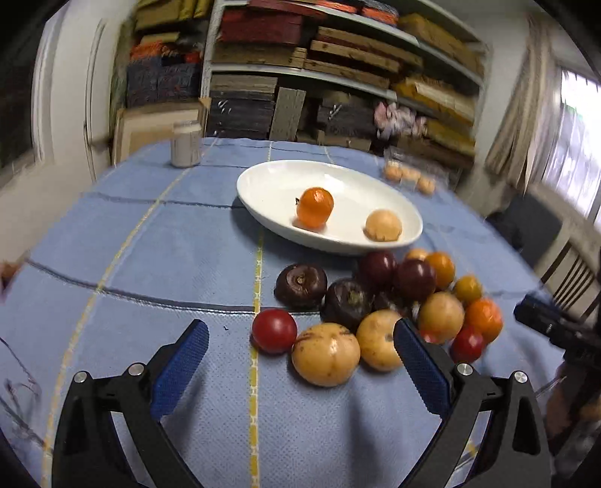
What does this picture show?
A black gripper with blue pads reaches towards a group of round fruits on a blue-covered table, with a white oval dish behind them and crowded shelves in the background.
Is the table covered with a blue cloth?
Yes, a blue cloth with yellow lines covers the table.
How wide does the hand have to open to take the small smooth red fruit at [274, 330]?
0.031 m
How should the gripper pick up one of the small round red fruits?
Close the jaws gently around its sides so that it isn't squashed and doesn't roll away.
